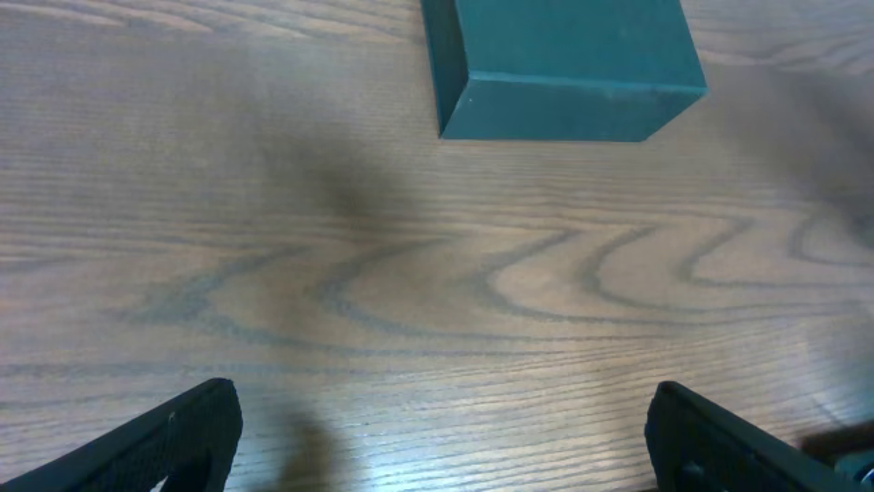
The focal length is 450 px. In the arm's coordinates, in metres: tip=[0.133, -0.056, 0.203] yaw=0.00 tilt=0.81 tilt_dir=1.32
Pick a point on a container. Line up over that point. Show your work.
Container: at (560, 55)
Spot straight below the gripper: (355, 397)
Error right in the image: about 0.121 m
Error up in the image: about 0.232 m
Image right, in the arm's axes = (cos(yaw), sin(yaw)) = (cos(0.00), sin(0.00)) = (1.000, 0.000)
Image up, in the arm's axes = (-sin(yaw), cos(yaw)) = (0.000, 1.000)
Move = error right * image right + error up * image up = 0.121 * (1.000, 0.000) + 0.232 * (0.000, 1.000) = (0.121, 0.232) m
Goal = tip + move = (0.133, -0.056) + (0.121, 0.232) = (0.254, 0.176) m
Length of the move = sqrt(0.121^2 + 0.232^2) = 0.262 m
Lined up already (within 0.02 m)? 0.262 >= 0.02, so no
